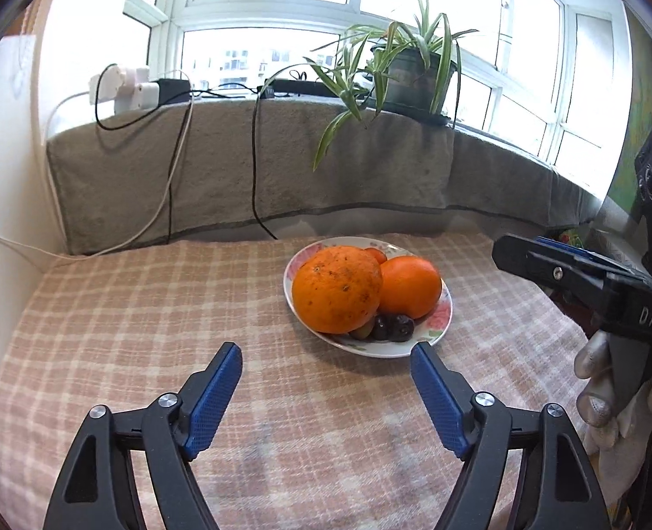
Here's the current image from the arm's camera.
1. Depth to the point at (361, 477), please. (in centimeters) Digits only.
14.4
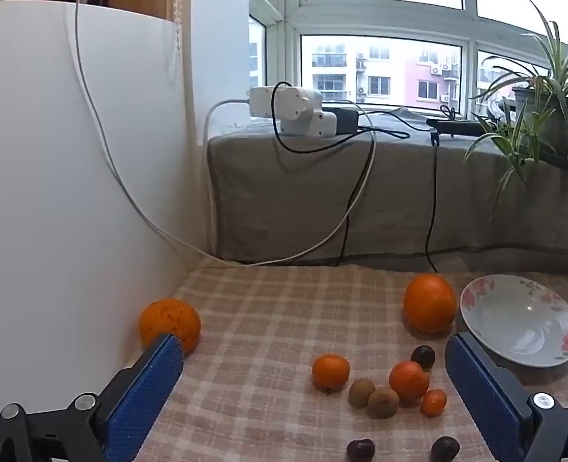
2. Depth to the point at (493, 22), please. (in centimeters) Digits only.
80.7
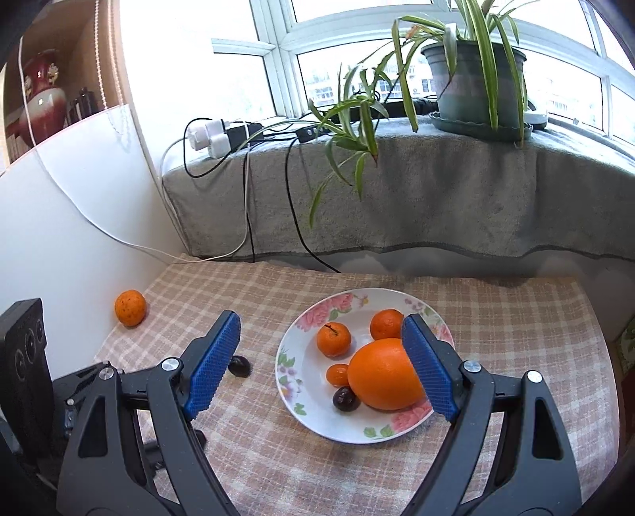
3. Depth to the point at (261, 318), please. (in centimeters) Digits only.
32.7
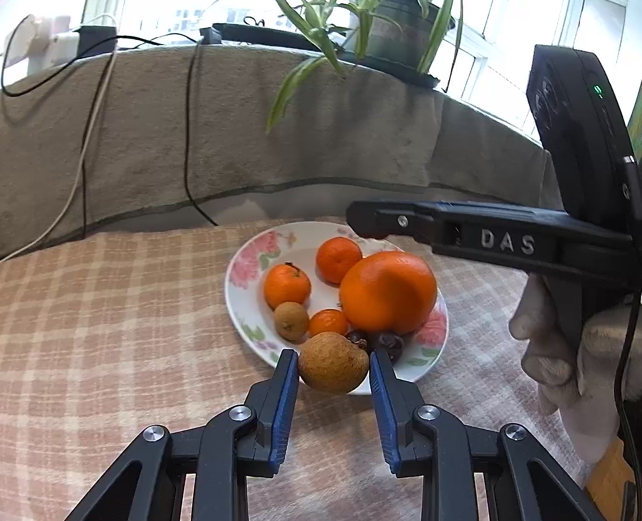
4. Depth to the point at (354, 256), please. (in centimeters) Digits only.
25.1
